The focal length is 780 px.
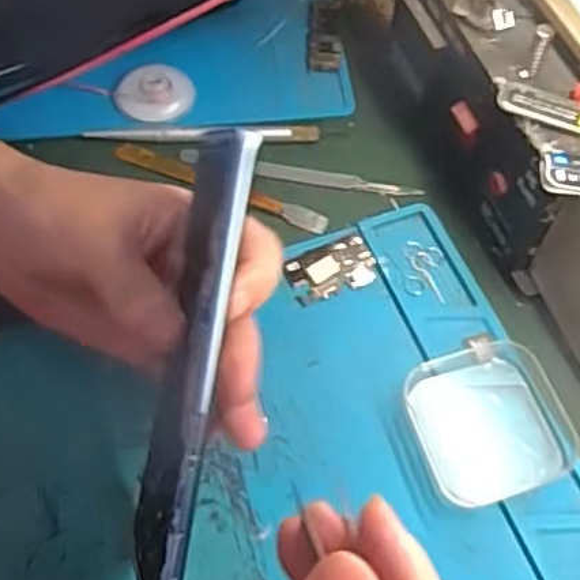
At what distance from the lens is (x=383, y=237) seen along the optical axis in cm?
39.3

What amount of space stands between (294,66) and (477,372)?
0.22m

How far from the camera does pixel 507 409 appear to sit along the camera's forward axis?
34.6cm

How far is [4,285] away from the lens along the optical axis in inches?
12.82

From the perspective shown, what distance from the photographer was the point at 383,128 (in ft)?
1.40

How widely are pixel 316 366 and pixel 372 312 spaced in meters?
0.04

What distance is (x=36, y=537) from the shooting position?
32.1cm

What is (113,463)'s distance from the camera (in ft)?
1.11

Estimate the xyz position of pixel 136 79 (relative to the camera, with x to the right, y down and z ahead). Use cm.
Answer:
(-8.7, -12.0, 43.6)

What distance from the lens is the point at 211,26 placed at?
18.33 inches

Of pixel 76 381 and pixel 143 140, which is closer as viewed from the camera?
pixel 76 381

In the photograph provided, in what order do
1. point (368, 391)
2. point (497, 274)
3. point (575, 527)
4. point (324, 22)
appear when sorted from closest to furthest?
point (575, 527), point (368, 391), point (497, 274), point (324, 22)

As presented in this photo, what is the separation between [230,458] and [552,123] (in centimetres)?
19.7

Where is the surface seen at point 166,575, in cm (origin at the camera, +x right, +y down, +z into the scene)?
(-3.7, 8.7, 25.1)

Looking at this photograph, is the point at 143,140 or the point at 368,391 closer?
the point at 368,391

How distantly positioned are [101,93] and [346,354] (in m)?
0.21

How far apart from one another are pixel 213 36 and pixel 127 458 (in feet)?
0.85

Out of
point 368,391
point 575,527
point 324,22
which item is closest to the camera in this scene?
point 575,527

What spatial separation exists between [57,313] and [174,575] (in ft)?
0.40

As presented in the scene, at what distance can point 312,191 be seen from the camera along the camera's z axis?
0.41 m

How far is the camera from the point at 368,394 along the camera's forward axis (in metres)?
0.35

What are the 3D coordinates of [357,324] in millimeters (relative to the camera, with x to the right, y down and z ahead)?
(32, 15, 370)
